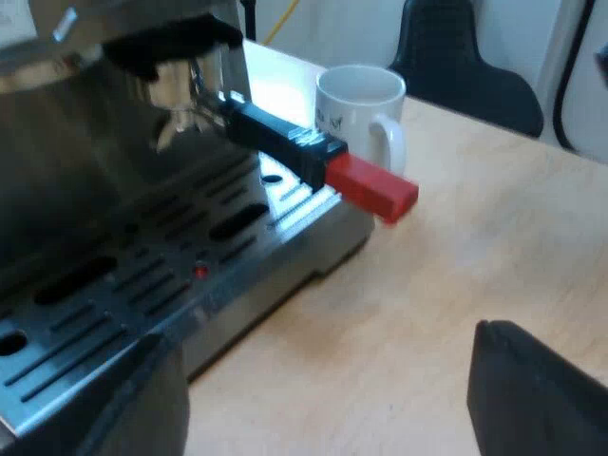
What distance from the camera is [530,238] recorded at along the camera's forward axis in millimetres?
507

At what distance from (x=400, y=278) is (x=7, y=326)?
10.95 inches

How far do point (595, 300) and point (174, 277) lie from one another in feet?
1.05

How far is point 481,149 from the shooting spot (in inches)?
24.49

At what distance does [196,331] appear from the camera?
34.7 centimetres

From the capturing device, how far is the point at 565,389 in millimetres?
87

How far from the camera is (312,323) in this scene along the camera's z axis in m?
0.42

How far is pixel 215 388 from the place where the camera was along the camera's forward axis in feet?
1.24

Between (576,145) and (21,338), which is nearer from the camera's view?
(21,338)

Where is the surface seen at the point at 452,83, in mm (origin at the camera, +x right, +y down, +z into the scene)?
(277, -314, 1139)

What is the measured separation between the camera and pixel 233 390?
1.230 feet

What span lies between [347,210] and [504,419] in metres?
0.35

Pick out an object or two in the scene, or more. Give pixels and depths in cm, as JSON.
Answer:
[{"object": "light wooden table", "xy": [456, 275], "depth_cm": 46.7}, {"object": "slotted steel drip tray", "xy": [142, 275], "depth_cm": 37.3}, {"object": "white ceramic mug", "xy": [356, 114], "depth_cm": 49.6}, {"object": "metal holder", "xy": [180, 90], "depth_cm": 33.4}, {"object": "stainless-steel espresso machine", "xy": [85, 171], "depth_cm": 39.1}, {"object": "red block", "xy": [370, 187], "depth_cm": 28.3}]

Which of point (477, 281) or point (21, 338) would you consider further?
point (477, 281)

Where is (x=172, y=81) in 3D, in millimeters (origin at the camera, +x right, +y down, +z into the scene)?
(-79, -91, 327)

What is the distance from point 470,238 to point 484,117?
0.64 meters

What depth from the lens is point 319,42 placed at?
1722 mm

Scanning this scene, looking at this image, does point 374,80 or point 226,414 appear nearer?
point 226,414
